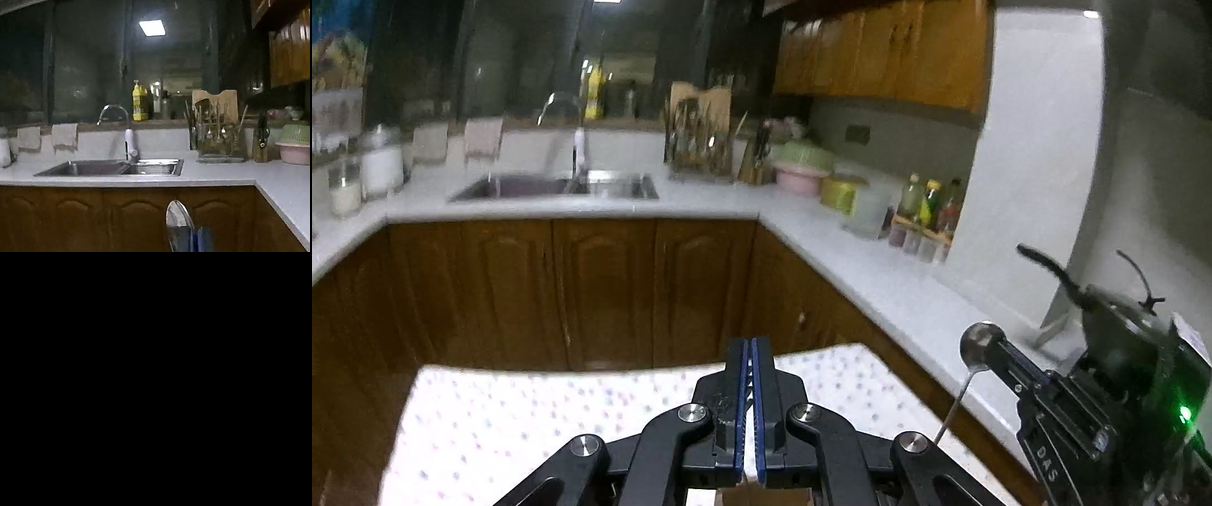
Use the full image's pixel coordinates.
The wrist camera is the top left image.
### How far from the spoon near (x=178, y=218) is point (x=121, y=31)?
1.98m.

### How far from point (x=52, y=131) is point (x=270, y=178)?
1.46m.

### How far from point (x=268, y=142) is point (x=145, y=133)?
0.77m.

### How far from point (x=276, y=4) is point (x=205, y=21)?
0.70m.

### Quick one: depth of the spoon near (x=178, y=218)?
0.13m.

